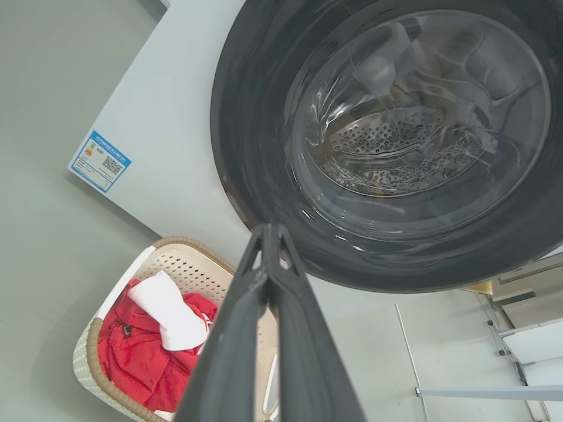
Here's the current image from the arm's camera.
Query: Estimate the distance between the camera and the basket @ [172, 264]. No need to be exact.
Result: It's roughly 48 cm from the lens.
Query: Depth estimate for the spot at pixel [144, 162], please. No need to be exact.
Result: Estimated at 45 cm.
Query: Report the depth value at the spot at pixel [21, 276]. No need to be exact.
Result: I'd say 39 cm.
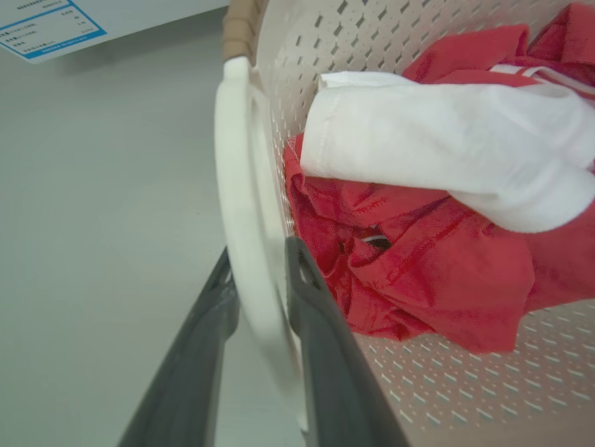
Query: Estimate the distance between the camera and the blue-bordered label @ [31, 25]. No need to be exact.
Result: It's roughly 20 cm from the lens.
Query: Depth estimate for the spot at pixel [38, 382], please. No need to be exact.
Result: Estimated at 23 cm.
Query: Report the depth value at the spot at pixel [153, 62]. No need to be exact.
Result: I'd say 27 cm.
